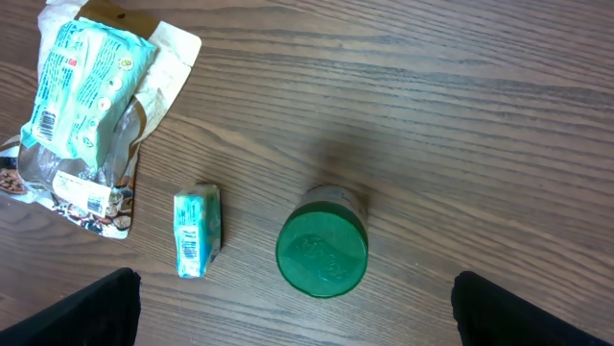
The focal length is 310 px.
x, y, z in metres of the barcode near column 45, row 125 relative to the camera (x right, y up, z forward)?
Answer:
(-0.220, 0.039, 0.262)
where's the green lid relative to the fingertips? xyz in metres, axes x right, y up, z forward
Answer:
(0.013, -0.017, 0.122)
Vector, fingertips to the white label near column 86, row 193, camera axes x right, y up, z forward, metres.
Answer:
(-0.211, 0.013, 0.204)
